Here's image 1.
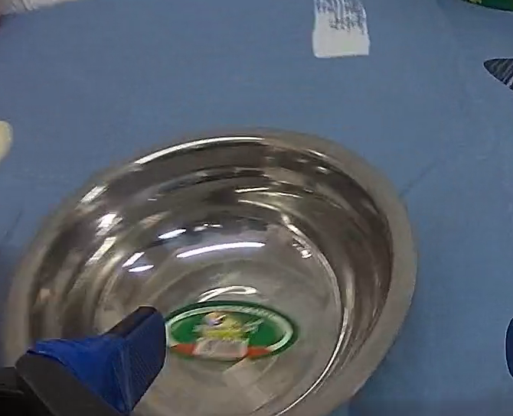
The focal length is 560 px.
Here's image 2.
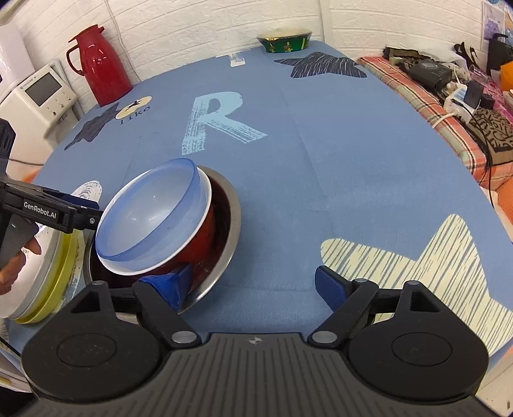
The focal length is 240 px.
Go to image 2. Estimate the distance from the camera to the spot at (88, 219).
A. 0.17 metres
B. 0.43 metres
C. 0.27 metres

A. 0.17 metres

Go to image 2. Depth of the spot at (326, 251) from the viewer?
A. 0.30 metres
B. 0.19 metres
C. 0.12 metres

B. 0.19 metres

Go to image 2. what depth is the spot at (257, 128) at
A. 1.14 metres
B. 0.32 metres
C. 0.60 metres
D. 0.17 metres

B. 0.32 metres

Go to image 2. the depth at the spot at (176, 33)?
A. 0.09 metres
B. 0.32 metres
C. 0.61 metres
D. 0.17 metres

C. 0.61 metres

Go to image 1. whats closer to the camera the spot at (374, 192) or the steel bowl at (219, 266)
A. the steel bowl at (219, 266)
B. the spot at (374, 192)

B. the spot at (374, 192)

